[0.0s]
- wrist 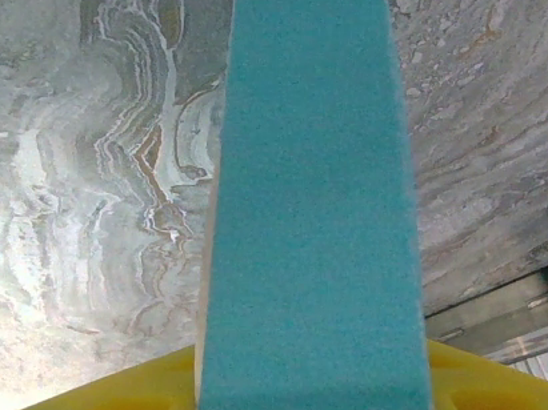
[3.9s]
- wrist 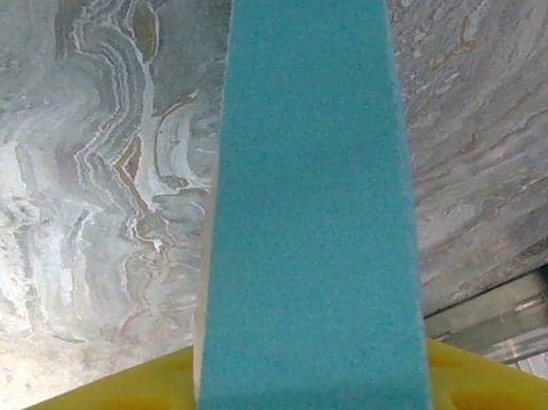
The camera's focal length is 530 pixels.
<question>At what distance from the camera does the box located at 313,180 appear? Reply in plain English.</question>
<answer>Roughly 7.2 centimeters.</answer>
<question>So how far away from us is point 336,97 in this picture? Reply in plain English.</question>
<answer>I'd say 7.7 centimeters.</answer>
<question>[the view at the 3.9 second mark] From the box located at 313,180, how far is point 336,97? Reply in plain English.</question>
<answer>roughly 1.4 centimeters</answer>
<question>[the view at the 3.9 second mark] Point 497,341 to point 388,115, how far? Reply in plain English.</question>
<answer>It comes to 38.5 centimeters.</answer>
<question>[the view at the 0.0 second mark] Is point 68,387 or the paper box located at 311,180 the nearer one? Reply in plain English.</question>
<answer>The paper box located at 311,180, it seems.</answer>
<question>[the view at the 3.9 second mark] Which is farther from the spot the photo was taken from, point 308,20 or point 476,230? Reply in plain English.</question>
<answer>Point 476,230, by depth.</answer>
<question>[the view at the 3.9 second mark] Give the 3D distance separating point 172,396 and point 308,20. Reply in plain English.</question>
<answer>Around 6.0 centimeters.</answer>
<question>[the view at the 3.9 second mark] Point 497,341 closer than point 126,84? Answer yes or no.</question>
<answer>No</answer>
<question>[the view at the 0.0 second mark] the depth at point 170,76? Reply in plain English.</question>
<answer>The camera is 13.0 centimeters from point 170,76.</answer>
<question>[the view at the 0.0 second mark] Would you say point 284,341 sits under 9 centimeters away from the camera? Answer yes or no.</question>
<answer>Yes</answer>
